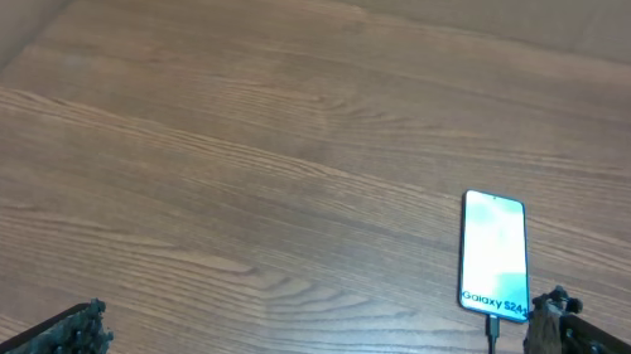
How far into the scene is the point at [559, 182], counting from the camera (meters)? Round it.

0.57 meters

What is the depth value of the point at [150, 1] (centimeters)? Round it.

72 centimeters

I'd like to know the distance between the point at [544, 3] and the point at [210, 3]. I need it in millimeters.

570 millimeters

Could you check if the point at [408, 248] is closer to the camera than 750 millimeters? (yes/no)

yes

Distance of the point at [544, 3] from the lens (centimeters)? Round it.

69 centimeters

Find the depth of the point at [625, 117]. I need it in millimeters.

652 millimeters

